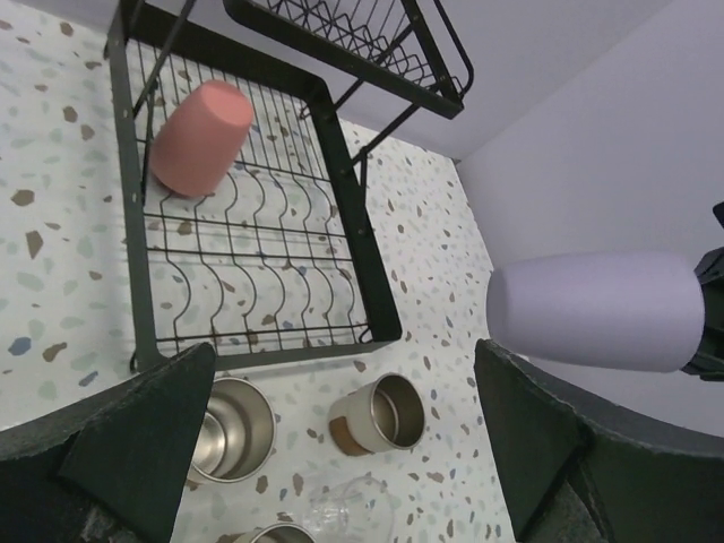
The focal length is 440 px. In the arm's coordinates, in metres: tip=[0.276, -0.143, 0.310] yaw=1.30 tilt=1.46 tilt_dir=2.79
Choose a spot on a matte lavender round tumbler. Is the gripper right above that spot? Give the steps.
Matte lavender round tumbler: pixel (602, 310)
Going straight down, the gripper lands at: (118, 471)
Offset right in the image ≈ 0.161 m
Offset up in the image ≈ 0.059 m
Image right, in the arm's axes = (cos(yaw), sin(yaw)) = (cos(1.30), sin(1.30)) = (0.267, 0.964)
Image up, in the arm's axes = (-sin(yaw), cos(yaw)) = (-0.964, 0.267)
Move = offset right × image right + offset up × image up = 0.161 × (0.267, 0.964) + 0.059 × (-0.964, 0.267) = (-0.014, 0.171) m
Target = tip + move = (0.276, -0.143) + (-0.014, 0.171) = (0.262, 0.028) m
Distance to move = √((-0.014)² + 0.171²) = 0.172 m
Lined up (within 0.02 m)? 0.172 ≥ 0.02, so no
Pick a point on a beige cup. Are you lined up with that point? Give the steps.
Beige cup: pixel (360, 412)
Going straight down, the gripper lands at: (118, 471)
Offset right in the image ≈ 0.192 m
Offset up in the image ≈ 0.069 m
Image right, in the arm's axes = (cos(yaw), sin(yaw)) = (cos(1.30), sin(1.30)) = (0.267, 0.964)
Image up, in the arm's axes = (-sin(yaw), cos(yaw)) = (-0.964, 0.267)
Move = offset right × image right + offset up × image up = 0.192 × (0.267, 0.964) + 0.069 × (-0.964, 0.267) = (-0.015, 0.204) m
Target = tip + move = (0.276, -0.143) + (-0.015, 0.204) = (0.261, 0.061) m
Distance to move = √((-0.015)² + 0.204²) = 0.205 m
Lined up (within 0.02 m)? 0.205 ≥ 0.02, so no
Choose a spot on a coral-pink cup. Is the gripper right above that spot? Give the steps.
Coral-pink cup: pixel (195, 147)
Going straight down, the gripper lands at: (118, 471)
Offset right in the image ≈ -0.034 m (measured parallel to the ground, though from here the point appears right of the landing spot)
Offset up in the image ≈ 0.268 m
Image right, in the arm's axes = (cos(yaw), sin(yaw)) = (cos(1.30), sin(1.30)) = (0.267, 0.964)
Image up, in the arm's axes = (-sin(yaw), cos(yaw)) = (-0.964, 0.267)
Move = offset right × image right + offset up × image up = -0.034 × (0.267, 0.964) + 0.268 × (-0.964, 0.267) = (-0.267, 0.039) m
Target = tip + move = (0.276, -0.143) + (-0.267, 0.039) = (0.009, -0.104) m
Distance to move = √((-0.267)² + 0.039²) = 0.270 m
Lined up (within 0.02 m)? 0.270 ≥ 0.02, so no
